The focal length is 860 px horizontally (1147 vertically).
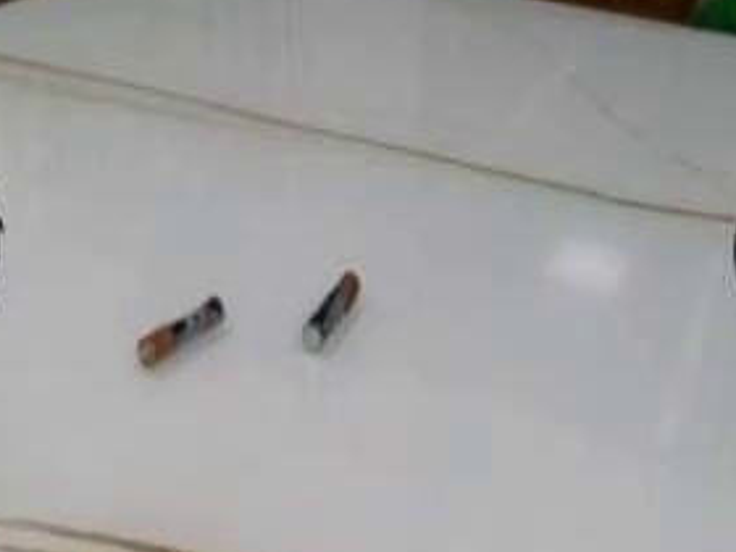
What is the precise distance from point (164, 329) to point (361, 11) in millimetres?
448

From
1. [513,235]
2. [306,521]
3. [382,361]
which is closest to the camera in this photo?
[306,521]

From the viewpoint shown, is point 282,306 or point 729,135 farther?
point 729,135

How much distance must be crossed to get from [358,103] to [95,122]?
17.3cm

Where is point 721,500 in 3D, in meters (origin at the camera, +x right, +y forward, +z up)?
(0.117, 0.302, -0.056)

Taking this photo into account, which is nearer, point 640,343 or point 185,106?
point 640,343

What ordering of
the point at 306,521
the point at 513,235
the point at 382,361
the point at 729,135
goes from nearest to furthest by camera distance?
the point at 306,521 < the point at 382,361 < the point at 513,235 < the point at 729,135

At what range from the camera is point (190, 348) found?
35.2cm

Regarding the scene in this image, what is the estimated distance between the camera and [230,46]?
0.653m

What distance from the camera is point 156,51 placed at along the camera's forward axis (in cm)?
64.0

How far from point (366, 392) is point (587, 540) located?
0.302ft

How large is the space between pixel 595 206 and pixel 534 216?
0.115ft

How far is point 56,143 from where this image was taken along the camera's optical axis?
0.505 metres

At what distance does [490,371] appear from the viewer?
350mm

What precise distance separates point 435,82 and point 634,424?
314 mm

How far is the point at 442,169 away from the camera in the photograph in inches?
19.49

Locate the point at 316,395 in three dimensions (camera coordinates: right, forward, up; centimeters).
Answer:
(-2.1, 33.2, -3.4)

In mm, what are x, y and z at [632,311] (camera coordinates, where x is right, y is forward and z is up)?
(114, 388, -11)

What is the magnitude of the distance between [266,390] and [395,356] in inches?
2.21

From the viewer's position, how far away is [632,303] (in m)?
0.393

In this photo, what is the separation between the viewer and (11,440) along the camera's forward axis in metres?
0.301

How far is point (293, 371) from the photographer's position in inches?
13.51

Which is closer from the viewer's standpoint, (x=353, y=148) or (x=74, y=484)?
(x=74, y=484)
